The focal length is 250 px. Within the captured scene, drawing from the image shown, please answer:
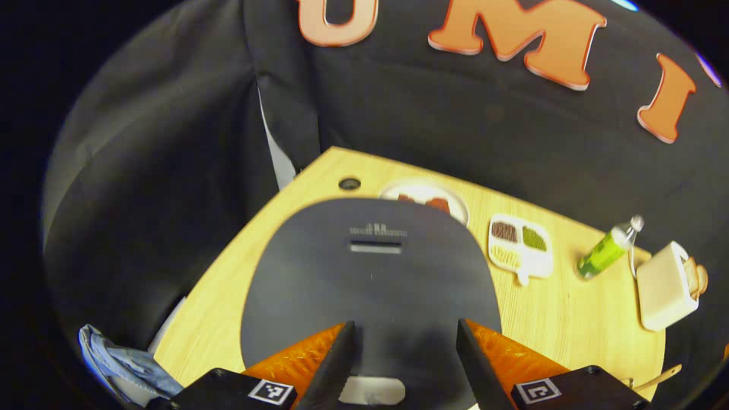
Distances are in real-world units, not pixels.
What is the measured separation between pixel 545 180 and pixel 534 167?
0.152 feet

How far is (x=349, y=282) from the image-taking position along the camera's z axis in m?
0.19

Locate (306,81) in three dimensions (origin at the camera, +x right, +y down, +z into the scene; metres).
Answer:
(-0.226, -0.506, 0.763)

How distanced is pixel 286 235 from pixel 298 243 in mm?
18

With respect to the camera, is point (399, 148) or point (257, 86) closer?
point (399, 148)

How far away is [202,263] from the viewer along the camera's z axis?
83.8 centimetres

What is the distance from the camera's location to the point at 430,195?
0.56 meters

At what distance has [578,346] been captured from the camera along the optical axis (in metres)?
0.22

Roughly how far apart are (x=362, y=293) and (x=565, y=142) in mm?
535

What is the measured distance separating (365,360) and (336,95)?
0.77 m

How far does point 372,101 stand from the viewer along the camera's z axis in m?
0.64

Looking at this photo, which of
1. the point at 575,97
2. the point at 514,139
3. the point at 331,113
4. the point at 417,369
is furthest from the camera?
the point at 331,113

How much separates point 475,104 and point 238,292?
681 mm

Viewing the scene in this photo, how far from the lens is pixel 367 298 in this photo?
0.17 metres

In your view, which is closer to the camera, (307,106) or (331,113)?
(331,113)

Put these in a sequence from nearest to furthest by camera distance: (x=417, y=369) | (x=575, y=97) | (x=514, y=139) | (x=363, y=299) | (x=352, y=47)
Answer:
(x=417, y=369) → (x=363, y=299) → (x=575, y=97) → (x=514, y=139) → (x=352, y=47)

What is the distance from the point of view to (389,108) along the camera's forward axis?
622 mm

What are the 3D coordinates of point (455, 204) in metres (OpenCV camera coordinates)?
(0.206, -0.003, 0.524)

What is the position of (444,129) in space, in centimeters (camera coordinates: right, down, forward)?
(19.4, -22.3, 56.5)

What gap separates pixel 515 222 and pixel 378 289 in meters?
0.45

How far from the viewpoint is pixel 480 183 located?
594 millimetres

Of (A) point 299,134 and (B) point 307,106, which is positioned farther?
(A) point 299,134

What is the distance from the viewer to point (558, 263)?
38.2 cm
